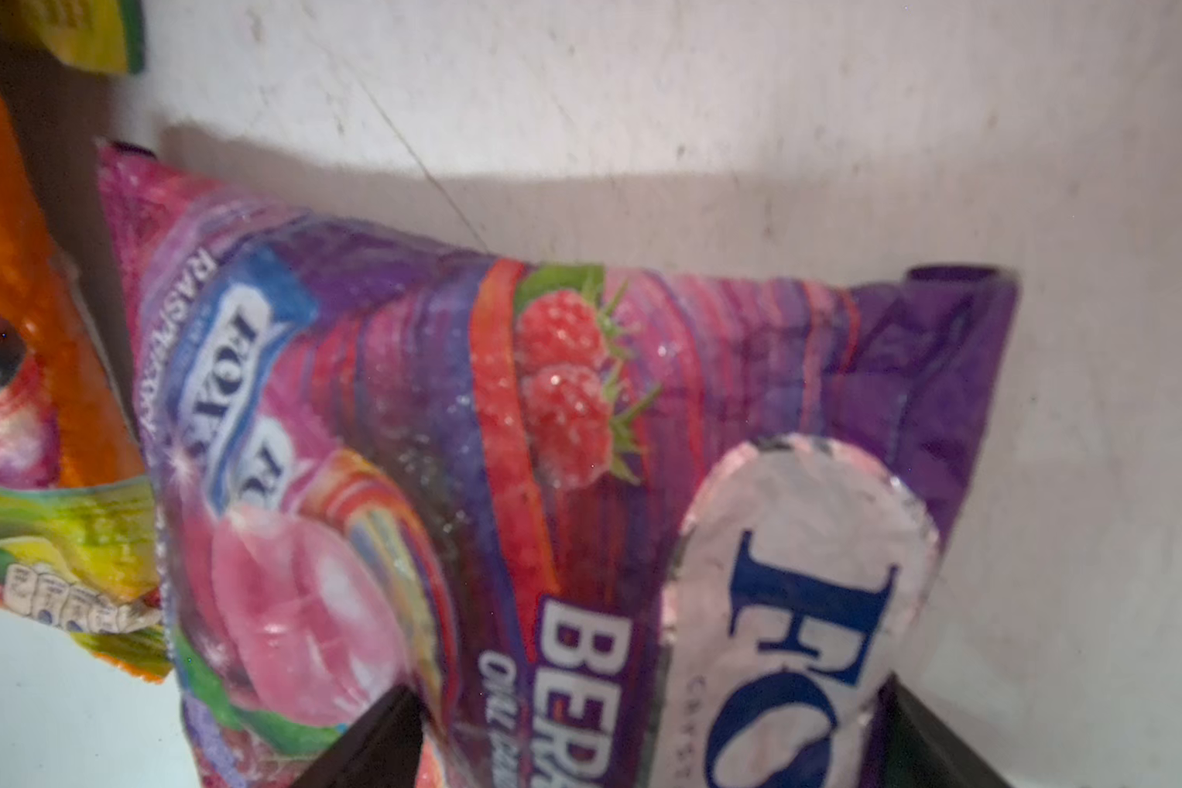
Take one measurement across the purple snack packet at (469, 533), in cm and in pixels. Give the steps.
Physical size ≈ 11.3 cm
Opposite edges: (155, 490), (921, 597)
Size in pixels = √((921 - 155)² + (597 - 490)²) = 773 px
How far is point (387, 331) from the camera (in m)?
0.065
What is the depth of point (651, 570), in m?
0.064
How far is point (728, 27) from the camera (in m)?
0.068
